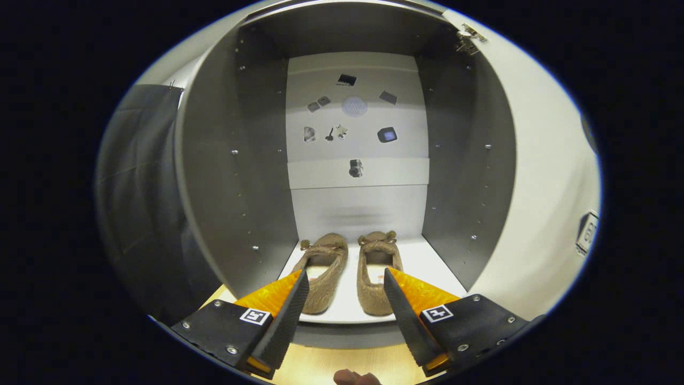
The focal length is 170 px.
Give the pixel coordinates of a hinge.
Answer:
[467,36]

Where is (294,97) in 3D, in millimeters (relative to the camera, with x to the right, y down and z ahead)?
(-127, -289, 347)

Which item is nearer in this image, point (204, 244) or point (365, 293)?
point (204, 244)

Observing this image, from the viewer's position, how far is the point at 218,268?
6.12 inches

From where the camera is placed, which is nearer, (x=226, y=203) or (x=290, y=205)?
(x=226, y=203)

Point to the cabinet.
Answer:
(224, 160)

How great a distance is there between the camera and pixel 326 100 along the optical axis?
1.158 ft

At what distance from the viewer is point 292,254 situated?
389mm

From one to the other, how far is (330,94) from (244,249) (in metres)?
0.411

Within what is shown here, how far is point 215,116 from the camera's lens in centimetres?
14.6

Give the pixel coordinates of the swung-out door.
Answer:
[539, 176]

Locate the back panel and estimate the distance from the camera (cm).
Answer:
(358, 128), 37.4 cm

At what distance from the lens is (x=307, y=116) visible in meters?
0.364

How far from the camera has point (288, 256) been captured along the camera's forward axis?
0.374 meters

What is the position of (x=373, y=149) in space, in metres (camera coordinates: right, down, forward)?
(0.063, -0.133, 0.388)

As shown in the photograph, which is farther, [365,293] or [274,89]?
[274,89]

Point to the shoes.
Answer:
(330, 282)

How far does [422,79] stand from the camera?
0.306m

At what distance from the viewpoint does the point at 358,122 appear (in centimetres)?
37.0

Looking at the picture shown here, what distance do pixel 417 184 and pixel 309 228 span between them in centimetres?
30.8

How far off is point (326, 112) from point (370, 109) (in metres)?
0.102

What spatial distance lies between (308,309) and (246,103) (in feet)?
1.222
